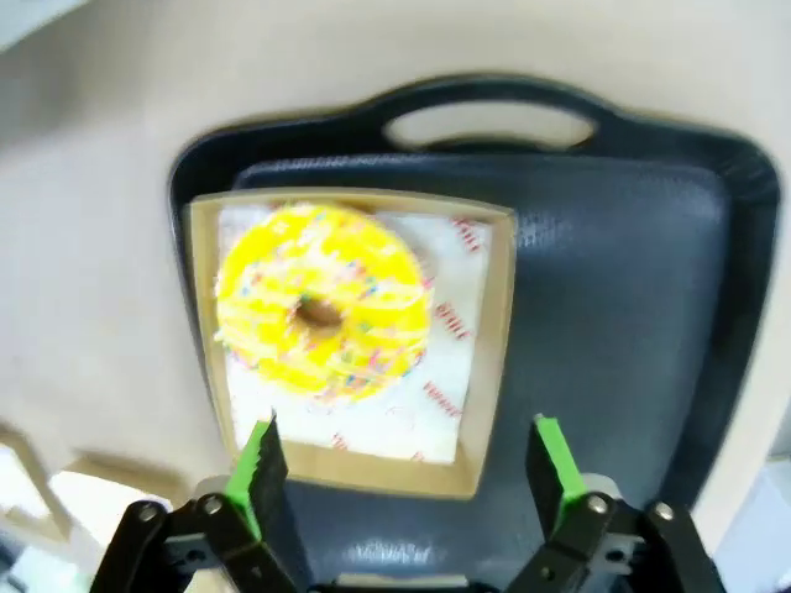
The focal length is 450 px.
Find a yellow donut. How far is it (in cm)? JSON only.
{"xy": [325, 299], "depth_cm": 17.9}
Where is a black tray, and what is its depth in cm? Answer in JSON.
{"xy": [647, 221], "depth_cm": 18.8}
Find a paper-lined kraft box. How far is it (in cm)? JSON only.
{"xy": [339, 468], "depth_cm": 22.7}
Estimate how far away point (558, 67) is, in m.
0.169
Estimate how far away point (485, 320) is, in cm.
19.7
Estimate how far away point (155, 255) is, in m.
0.225
